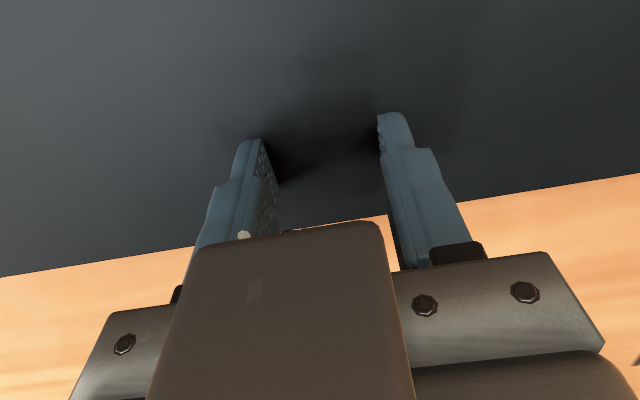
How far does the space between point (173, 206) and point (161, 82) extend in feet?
0.208

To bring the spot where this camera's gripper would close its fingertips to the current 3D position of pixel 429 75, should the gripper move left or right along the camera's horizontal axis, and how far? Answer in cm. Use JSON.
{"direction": "right", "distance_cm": 3.9}

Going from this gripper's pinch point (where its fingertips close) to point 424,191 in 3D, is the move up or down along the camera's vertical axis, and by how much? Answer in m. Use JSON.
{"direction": "down", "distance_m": 0.018}

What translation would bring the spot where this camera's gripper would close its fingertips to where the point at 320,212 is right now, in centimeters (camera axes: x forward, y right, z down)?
(2.3, -0.2, 2.6)

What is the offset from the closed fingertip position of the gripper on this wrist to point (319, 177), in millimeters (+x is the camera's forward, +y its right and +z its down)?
(8, -2, 10)

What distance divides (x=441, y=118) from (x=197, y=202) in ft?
0.385

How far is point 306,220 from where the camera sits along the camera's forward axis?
0.601 feet

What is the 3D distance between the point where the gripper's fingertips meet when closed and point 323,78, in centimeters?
3.4

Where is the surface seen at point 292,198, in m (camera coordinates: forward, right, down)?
(0.173, -0.013, -0.001)

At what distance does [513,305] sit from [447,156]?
0.105 meters

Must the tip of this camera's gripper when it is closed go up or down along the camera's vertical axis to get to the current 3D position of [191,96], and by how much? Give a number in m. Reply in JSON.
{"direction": "up", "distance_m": 0.020}

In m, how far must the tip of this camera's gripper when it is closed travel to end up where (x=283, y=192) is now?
0.029

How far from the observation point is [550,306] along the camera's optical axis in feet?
0.203

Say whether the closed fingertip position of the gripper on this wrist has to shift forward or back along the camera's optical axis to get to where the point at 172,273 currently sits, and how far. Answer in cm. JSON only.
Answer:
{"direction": "forward", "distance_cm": 10.0}

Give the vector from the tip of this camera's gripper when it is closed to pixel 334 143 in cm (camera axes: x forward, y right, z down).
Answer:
(-0.3, 0.4, -0.4)

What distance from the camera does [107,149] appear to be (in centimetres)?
15.4

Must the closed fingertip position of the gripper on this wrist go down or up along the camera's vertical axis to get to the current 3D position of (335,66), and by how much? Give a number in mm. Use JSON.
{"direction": "up", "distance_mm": 29}

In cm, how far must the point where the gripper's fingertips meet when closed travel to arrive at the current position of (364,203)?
3.5

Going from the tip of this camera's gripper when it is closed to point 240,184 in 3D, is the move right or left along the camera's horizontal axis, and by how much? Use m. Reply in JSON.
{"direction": "left", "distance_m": 0.030}

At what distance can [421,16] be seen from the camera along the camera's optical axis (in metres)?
0.122
